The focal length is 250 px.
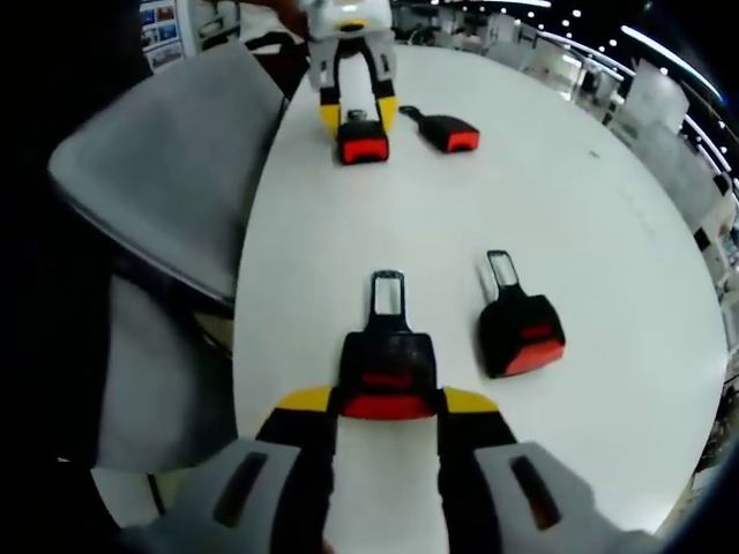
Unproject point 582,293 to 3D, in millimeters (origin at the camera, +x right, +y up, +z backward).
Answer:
(179, -9, -158)

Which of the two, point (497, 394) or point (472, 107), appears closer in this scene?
point (497, 394)

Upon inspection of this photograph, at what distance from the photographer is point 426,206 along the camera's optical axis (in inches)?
7.92

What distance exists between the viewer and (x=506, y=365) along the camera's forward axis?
0.118m

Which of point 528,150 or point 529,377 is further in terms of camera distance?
point 528,150

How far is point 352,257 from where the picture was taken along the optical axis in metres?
0.175

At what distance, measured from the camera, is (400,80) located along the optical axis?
434mm

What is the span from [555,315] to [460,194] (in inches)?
5.51

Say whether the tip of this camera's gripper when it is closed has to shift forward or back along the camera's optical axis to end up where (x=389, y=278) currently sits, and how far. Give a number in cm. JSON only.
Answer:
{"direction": "forward", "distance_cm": 3.7}

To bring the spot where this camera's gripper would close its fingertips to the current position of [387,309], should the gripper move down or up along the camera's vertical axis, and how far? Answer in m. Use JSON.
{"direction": "up", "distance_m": 0.045}

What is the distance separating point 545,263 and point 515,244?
0.032 m

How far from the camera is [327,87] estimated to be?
0.640 ft

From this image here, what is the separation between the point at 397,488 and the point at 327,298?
0.128 meters

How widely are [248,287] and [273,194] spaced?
104mm

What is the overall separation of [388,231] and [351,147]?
0.101 m

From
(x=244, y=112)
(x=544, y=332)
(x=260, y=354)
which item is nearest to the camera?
(x=544, y=332)

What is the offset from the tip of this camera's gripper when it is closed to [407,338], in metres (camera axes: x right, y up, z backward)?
(0.012, 0.032, -0.003)

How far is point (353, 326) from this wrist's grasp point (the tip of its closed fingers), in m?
0.046

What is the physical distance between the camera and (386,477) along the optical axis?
104 mm

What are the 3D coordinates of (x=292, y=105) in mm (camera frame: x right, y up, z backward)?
(-160, 335, -351)

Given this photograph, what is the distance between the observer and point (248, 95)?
256mm

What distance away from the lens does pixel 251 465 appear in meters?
0.047

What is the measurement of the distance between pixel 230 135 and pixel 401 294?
28.0 cm

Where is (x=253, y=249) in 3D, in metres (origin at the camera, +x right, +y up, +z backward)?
(-0.101, 0.027, -0.181)

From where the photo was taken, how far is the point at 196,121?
159 mm

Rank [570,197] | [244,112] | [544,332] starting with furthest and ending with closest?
[244,112], [570,197], [544,332]

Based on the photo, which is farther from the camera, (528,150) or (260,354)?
(528,150)
